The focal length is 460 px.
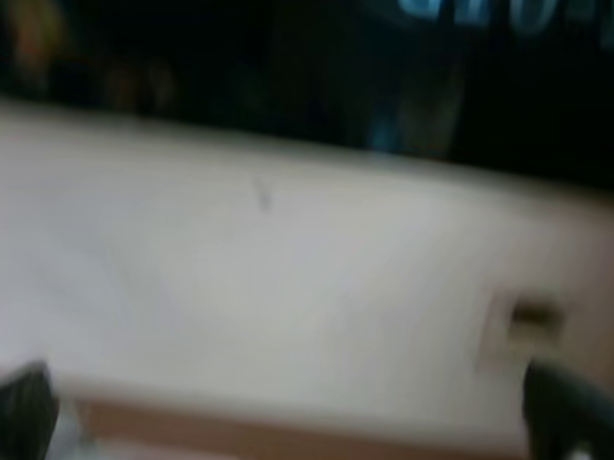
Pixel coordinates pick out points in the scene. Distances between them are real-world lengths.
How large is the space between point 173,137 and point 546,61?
0.485 metres

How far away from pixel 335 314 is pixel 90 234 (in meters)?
0.364

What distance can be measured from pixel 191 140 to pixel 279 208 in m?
0.149

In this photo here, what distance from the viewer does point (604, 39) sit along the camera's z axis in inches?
23.02

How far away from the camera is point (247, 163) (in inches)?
24.08

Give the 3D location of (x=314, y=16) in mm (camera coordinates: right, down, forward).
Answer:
(8, -265, 566)

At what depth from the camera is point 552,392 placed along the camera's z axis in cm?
8.8

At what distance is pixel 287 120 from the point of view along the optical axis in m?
0.599

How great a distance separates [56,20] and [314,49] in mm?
328

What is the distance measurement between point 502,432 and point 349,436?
235mm

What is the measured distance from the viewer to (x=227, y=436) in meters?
0.660

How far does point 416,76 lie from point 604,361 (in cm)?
50.3

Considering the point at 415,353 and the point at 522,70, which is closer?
the point at 522,70

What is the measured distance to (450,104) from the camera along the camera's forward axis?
602 mm

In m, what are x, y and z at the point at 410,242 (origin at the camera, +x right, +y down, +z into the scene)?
(0.142, 0.017, 0.650)

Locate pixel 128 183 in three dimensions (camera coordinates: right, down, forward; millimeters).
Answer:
(-242, -64, 611)

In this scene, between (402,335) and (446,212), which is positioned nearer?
(446,212)

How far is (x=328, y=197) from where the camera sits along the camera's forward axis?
628mm

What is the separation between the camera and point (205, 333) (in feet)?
2.200

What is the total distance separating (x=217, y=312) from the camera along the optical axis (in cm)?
66.3

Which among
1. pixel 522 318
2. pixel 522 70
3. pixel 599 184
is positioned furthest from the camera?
pixel 522 318

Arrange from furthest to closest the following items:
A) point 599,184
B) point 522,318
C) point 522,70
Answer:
1. point 522,318
2. point 599,184
3. point 522,70
